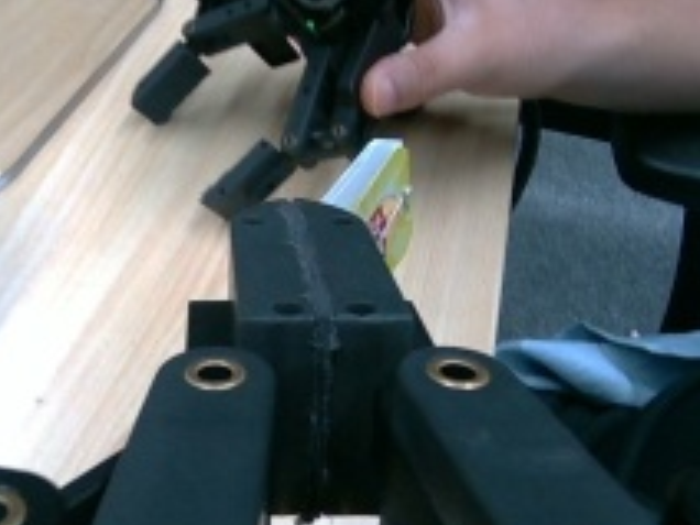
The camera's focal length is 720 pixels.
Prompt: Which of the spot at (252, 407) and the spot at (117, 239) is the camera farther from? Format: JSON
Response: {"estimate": "spot at (117, 239)"}

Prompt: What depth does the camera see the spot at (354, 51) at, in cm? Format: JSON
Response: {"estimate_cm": 30.5}

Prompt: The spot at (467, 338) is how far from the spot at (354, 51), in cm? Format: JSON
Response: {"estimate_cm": 12.9}

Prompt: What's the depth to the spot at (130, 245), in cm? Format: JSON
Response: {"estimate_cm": 30.8}

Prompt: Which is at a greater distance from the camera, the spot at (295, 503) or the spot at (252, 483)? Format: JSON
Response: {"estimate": "spot at (295, 503)"}

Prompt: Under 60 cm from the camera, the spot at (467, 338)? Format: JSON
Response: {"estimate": true}

